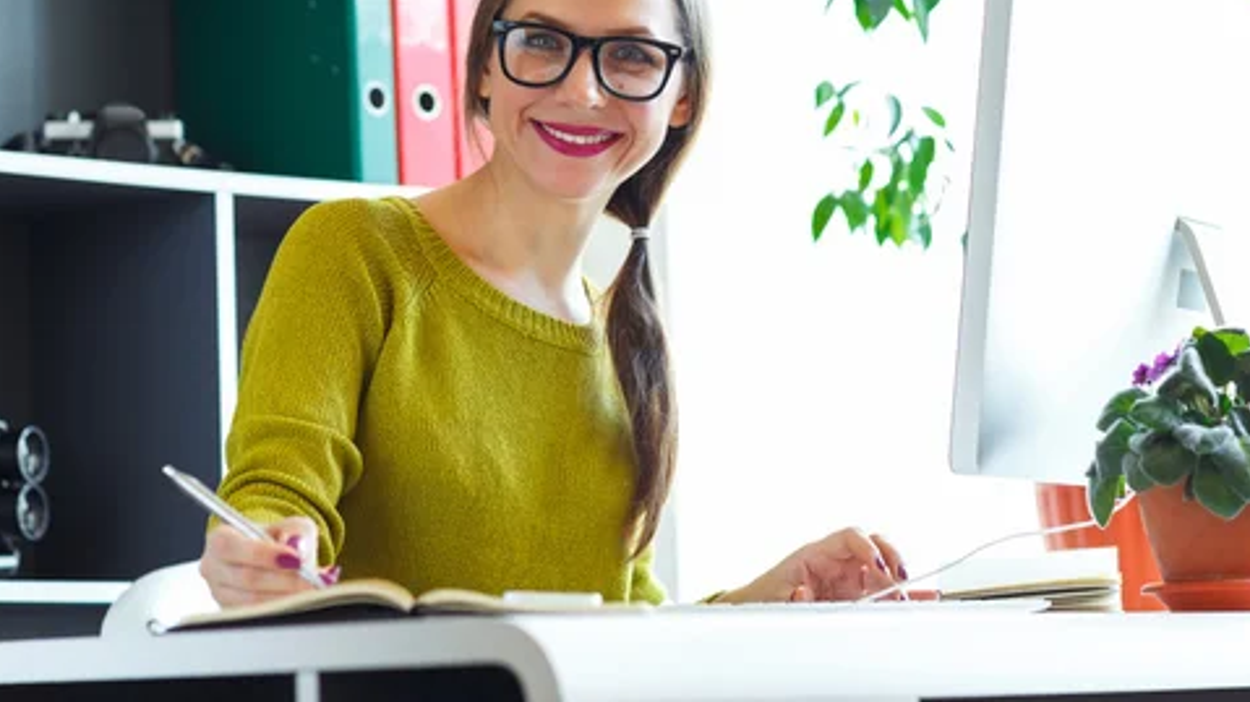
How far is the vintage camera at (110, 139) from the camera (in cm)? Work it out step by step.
Edge pixels: (2, 146), (219, 163)
Real size ≈ 26.0 cm
Apparent size = sqrt((219 - 2)^2 + (163 - 146)^2) = 218 px
Focal length ≈ 2280 px
Distance from the camera = focal length * real size / apparent size = 2280 * 26.0 / 218 = 271.9 cm
